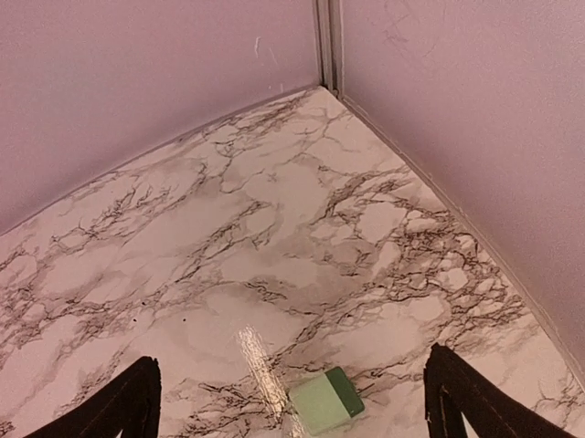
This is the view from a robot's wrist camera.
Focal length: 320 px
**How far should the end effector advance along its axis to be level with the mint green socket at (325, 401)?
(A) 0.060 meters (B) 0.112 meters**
(A)

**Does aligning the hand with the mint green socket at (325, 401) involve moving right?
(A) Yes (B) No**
(A)

